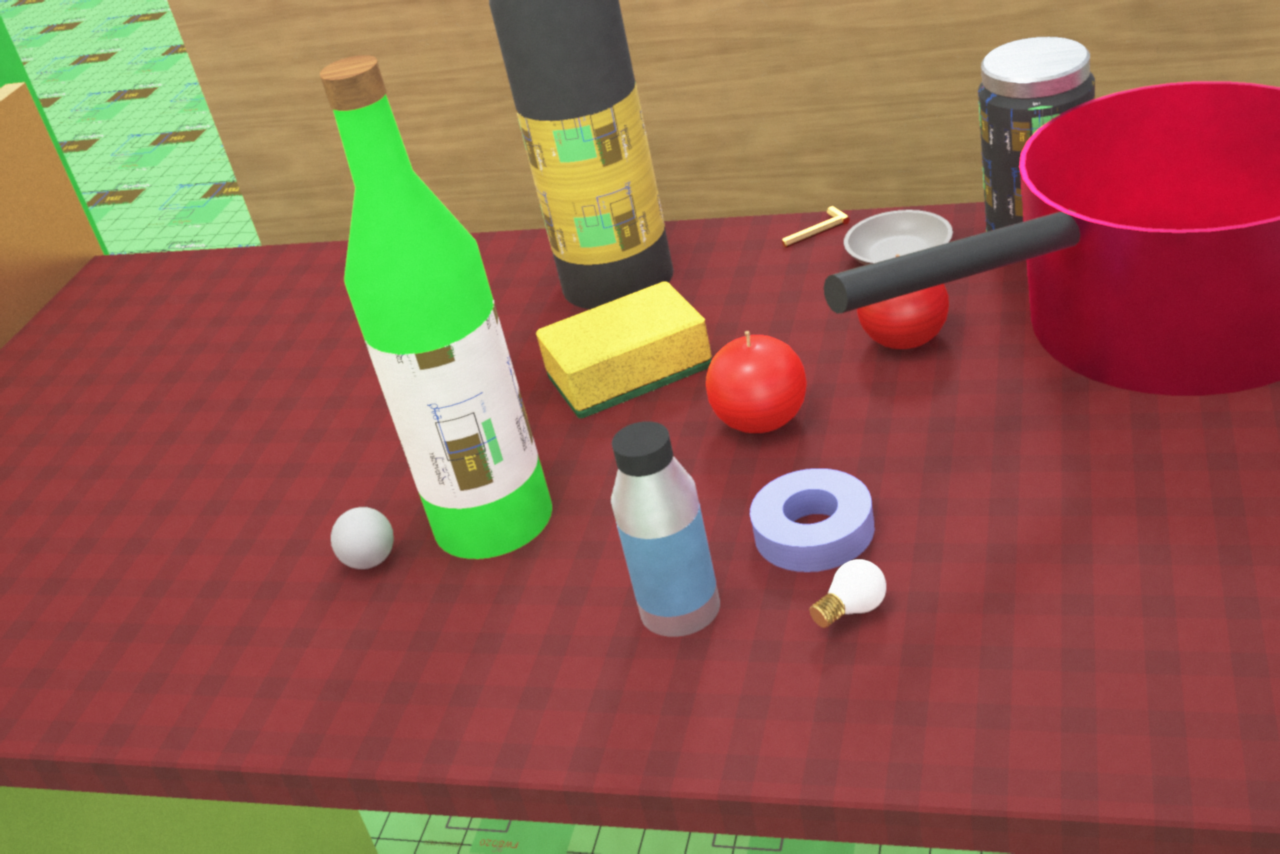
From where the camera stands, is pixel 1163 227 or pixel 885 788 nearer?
pixel 885 788

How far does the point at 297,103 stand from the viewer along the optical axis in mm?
1544

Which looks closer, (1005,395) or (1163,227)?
(1005,395)

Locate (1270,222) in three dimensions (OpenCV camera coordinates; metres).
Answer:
(0.350, -0.113, 0.807)

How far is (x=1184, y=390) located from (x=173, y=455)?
0.686 metres

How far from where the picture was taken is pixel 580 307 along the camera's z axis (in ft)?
3.631

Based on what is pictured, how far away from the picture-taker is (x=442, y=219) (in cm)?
78.5

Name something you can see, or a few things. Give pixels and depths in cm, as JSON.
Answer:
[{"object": "bottle", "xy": [662, 533], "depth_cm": 75.4}, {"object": "bowl", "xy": [896, 235], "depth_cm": 109.6}]

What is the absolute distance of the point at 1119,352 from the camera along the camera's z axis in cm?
88.4

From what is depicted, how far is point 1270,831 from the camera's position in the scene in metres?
0.631

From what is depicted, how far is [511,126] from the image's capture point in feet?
4.929

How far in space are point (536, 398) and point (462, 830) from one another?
1.047 metres

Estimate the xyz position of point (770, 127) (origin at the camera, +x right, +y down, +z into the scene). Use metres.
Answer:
(0.129, -0.296, 1.438)

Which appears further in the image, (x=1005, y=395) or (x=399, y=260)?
(x=1005, y=395)

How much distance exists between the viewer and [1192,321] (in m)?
0.849

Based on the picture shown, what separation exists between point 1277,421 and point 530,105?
0.525m

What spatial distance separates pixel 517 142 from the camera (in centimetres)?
151.2

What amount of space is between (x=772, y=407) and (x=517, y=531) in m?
0.174
